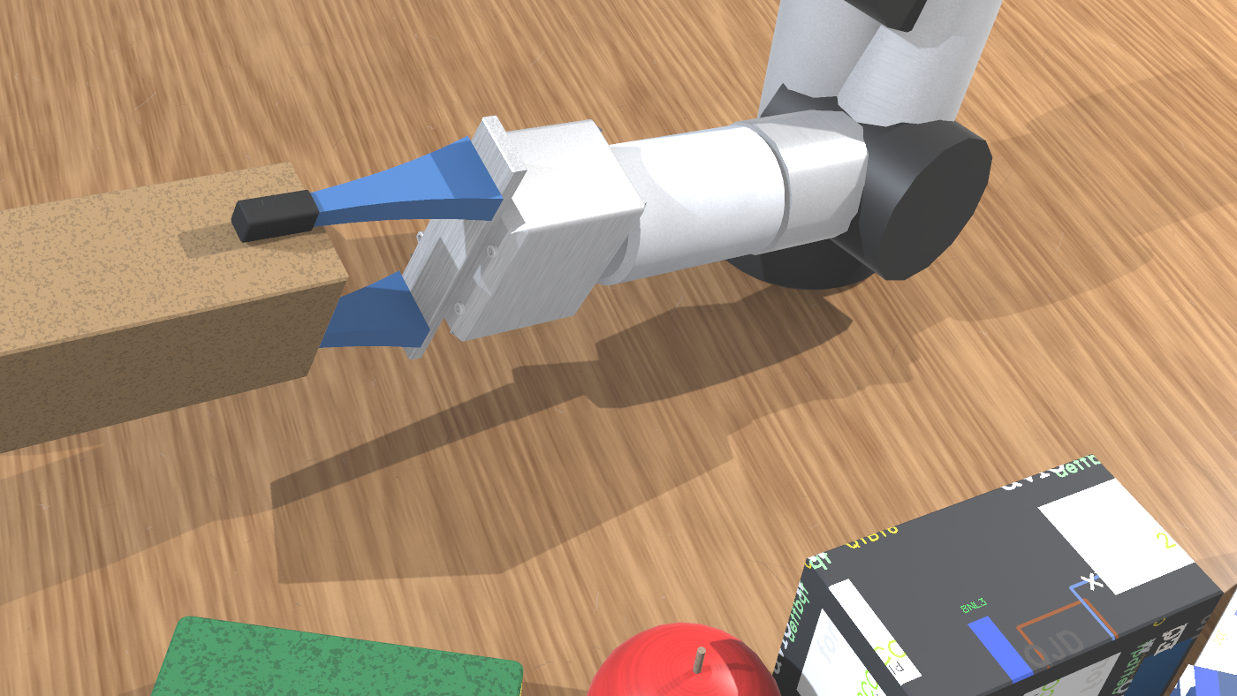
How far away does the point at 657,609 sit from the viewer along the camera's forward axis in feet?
1.846

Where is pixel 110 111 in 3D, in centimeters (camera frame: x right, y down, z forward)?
(-23.8, -11.1, 74.2)

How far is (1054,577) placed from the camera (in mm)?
491

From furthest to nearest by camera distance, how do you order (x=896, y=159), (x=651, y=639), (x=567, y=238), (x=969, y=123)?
1. (x=969, y=123)
2. (x=896, y=159)
3. (x=567, y=238)
4. (x=651, y=639)

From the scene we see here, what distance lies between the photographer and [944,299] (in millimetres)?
705

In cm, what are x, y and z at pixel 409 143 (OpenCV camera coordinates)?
(-9.9, -9.7, 74.8)

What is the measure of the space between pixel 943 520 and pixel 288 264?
22.0cm

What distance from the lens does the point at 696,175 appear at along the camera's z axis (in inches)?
22.96

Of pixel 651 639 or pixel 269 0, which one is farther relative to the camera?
pixel 269 0

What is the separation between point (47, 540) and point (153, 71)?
293 millimetres

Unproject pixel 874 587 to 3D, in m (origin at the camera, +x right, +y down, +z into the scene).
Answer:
(0.078, 0.073, 0.480)

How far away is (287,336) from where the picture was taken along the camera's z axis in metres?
0.496

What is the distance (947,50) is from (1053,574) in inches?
9.02

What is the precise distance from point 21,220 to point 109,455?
15.8 cm

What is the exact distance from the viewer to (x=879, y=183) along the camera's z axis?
0.628 m

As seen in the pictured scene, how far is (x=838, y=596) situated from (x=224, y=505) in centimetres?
23.3

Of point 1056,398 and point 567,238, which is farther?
point 1056,398

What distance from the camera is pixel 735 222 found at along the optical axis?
595 millimetres

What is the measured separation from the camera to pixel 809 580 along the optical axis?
19.22 inches

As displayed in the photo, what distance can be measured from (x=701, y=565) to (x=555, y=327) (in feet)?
0.446

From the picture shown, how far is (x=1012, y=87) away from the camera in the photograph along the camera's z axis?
33.08 inches

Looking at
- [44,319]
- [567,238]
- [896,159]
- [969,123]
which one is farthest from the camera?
[969,123]

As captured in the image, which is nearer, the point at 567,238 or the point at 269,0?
the point at 567,238
